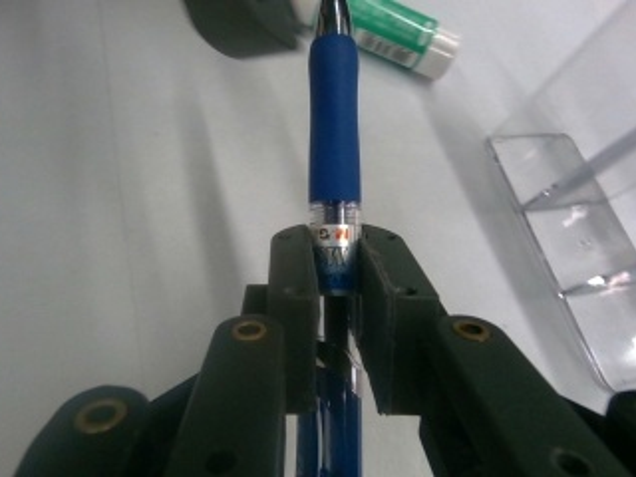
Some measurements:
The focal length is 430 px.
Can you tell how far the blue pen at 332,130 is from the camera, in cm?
9.7 cm
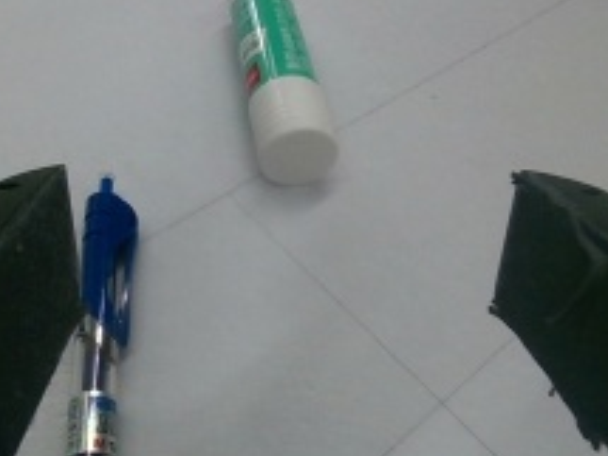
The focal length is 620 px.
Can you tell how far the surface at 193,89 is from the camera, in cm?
23.2 cm
